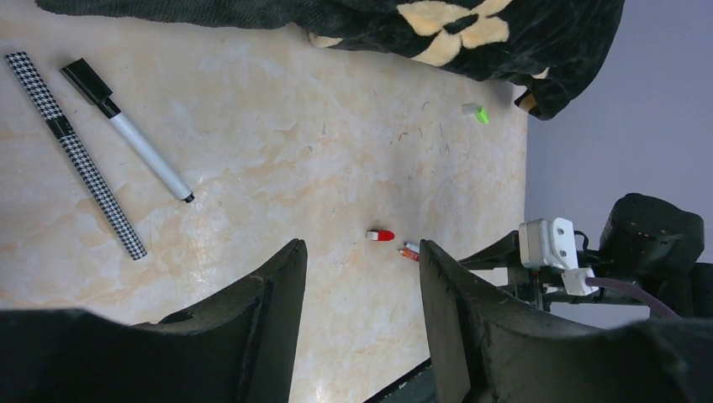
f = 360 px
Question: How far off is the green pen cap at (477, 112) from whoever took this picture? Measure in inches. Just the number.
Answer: 23.4

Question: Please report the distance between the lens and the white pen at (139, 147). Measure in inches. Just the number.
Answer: 9.1

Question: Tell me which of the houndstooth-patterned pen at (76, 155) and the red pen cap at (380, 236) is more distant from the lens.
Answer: red pen cap

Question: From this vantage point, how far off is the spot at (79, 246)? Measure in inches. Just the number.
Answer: 8.5

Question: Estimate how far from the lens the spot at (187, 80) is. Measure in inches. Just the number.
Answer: 10.1

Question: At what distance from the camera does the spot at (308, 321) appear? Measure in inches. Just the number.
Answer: 14.0

